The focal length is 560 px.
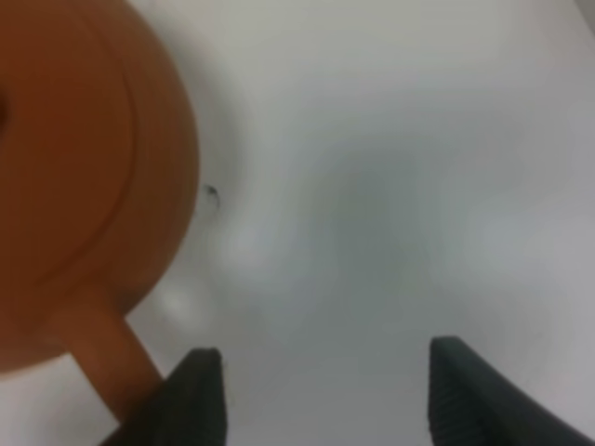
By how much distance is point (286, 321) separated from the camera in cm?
19.3

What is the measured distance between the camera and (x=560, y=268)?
0.260 metres

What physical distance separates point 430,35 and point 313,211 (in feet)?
0.293

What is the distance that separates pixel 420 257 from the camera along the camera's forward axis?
0.727 ft

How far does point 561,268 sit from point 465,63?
10.4 cm

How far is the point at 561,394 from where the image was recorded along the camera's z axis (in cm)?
25.8

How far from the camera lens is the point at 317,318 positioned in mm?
199

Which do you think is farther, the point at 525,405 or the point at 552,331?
the point at 552,331

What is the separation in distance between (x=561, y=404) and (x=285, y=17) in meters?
0.206

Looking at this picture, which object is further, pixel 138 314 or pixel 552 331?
pixel 552 331

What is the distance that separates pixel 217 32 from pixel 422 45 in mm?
86

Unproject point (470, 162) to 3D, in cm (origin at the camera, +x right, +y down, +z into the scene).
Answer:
(7.1, -2.6, 23.6)

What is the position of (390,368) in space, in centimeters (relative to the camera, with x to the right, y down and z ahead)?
(3.4, 5.4, 21.4)

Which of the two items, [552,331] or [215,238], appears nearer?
[215,238]

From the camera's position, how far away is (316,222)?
199 mm

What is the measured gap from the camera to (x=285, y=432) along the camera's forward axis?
0.631 feet

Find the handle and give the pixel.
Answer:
(100, 358)

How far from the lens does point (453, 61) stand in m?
0.232
